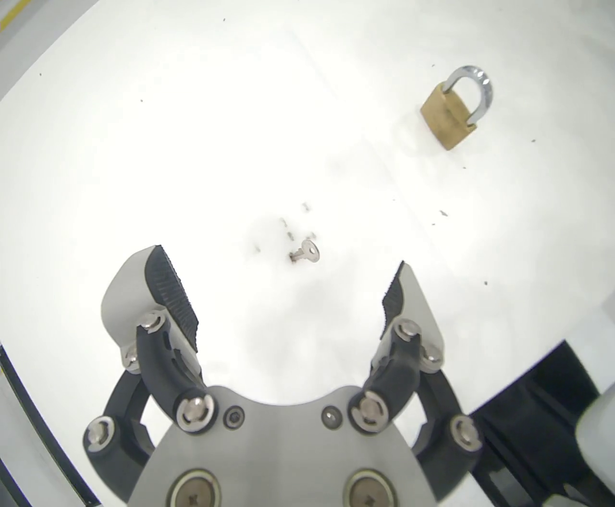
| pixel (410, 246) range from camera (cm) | 19.7 |
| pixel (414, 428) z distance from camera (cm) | 18.9 |
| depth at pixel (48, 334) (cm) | 22.3 |
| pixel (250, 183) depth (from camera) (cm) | 20.9 |
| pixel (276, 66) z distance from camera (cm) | 20.9 |
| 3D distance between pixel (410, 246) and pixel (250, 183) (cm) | 15.2 |
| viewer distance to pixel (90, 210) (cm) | 22.4 |
